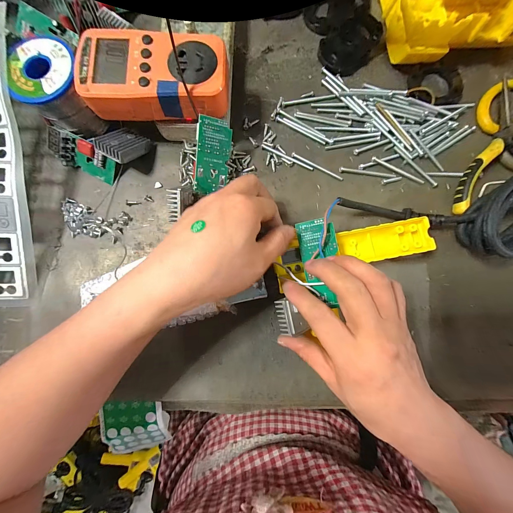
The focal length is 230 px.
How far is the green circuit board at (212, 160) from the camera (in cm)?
22.7
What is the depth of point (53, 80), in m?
0.202
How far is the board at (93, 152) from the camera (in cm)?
24.3
